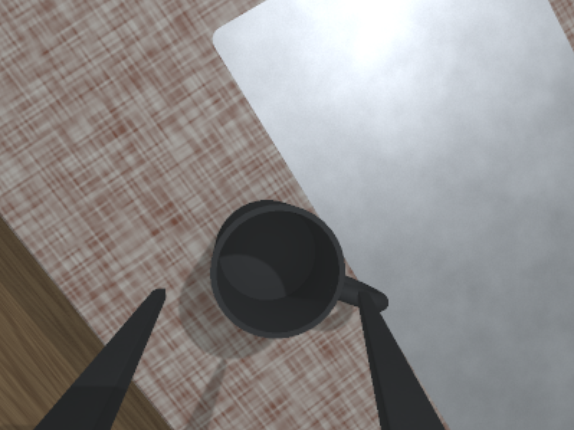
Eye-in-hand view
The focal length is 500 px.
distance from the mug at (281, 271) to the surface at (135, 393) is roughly 48.5 centimeters
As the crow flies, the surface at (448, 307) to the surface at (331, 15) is 20.6 centimeters.
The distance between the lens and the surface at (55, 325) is 62.6 centimeters.
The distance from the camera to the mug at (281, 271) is 31.8 centimeters.
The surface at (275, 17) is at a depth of 31.3 centimeters.
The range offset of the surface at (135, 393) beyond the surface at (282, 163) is 38.5 centimeters.
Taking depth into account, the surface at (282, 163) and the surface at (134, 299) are 12.5 centimeters apart.
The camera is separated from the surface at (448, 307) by 33.7 centimeters.
